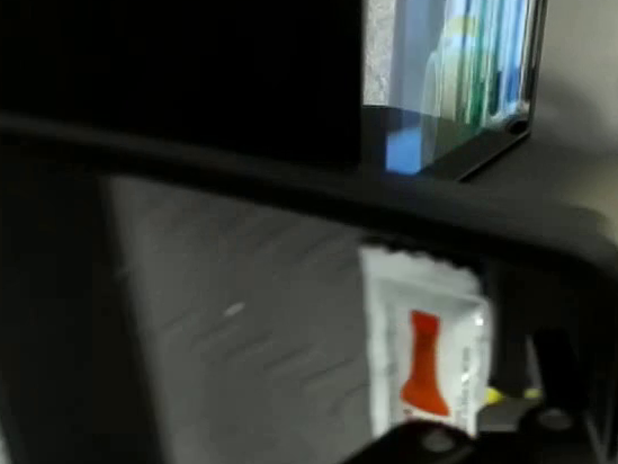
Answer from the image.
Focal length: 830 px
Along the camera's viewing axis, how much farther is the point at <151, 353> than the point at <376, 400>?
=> approx. 0.041 metres
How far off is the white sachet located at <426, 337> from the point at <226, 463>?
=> approx. 0.098 metres
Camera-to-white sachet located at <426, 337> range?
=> approx. 0.196 metres
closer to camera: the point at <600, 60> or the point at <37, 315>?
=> the point at <37, 315>
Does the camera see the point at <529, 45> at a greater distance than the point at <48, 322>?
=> yes
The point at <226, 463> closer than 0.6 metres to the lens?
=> yes
